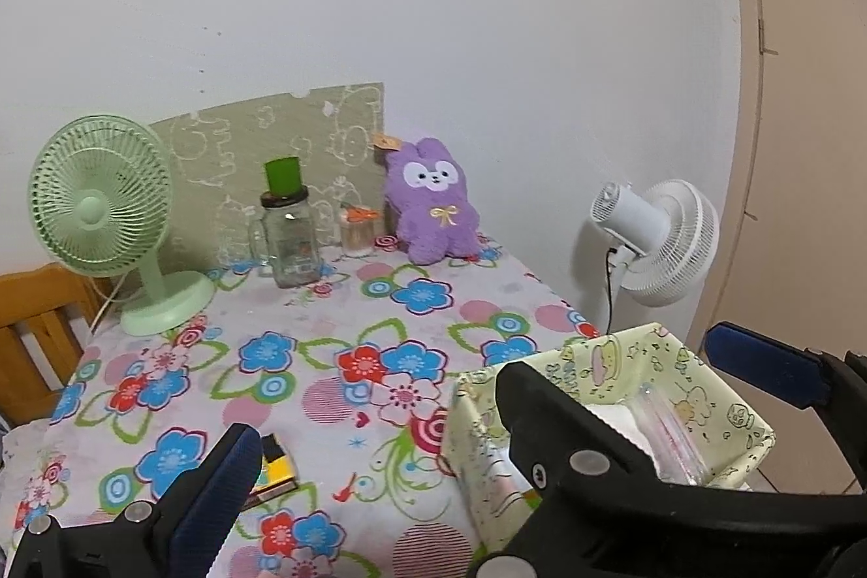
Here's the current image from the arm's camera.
Q: the purple plush @ (x=426, y=190), width
Give it in m.
A: around 0.118 metres
Q: Who's closer to the camera, the purple plush @ (x=426, y=190) or the cloth @ (x=346, y=364)?
A: the cloth
Q: Depth to the green fan @ (x=100, y=181), please. Give it in m.
A: around 0.338 metres
Q: From the camera, how far is the yellow cartoon box @ (x=604, y=370)? Give it in m.
A: around 0.301 metres
